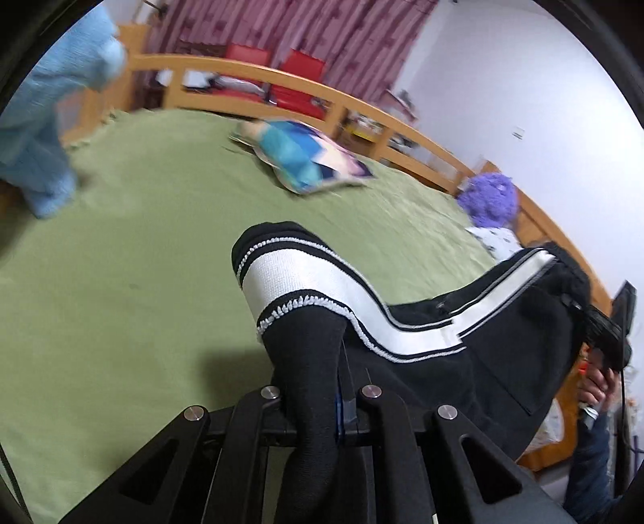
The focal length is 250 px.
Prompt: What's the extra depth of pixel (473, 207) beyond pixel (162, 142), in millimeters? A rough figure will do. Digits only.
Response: 755

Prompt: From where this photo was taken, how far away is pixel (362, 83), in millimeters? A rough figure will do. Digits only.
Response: 1822

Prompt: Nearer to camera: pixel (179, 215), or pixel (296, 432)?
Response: pixel (296, 432)

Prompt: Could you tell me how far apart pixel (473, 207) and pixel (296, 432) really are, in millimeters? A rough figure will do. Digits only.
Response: 1603

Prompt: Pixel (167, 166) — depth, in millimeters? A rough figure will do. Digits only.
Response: 441

